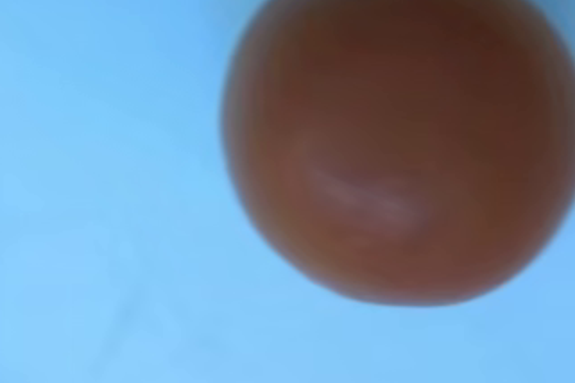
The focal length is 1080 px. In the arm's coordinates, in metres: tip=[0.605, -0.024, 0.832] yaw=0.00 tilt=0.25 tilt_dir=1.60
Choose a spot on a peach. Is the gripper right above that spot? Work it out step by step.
Peach: pixel (405, 120)
Going straight down, the gripper lands at: (341, 171)
Gap right in the image ≈ 0.010 m
Gap up in the image ≈ 0.008 m
Image right, in the arm's axes = (cos(yaw), sin(yaw)) = (cos(0.00), sin(0.00)) = (1.000, 0.000)
Image up, in the arm's axes = (-sin(yaw), cos(yaw)) = (0.000, 1.000)
Move = gap right × image right + gap up × image up = 0.010 × (1.000, 0.000) + 0.008 × (0.000, 1.000) = (0.010, 0.008) m
Goal = tip + move = (0.605, -0.024) + (0.010, 0.008) = (0.615, -0.016) m
Length of the move = √(0.010² + 0.008²) = 0.013 m
Lined up (within 0.02 m)? 0.013 < 0.02, so yes
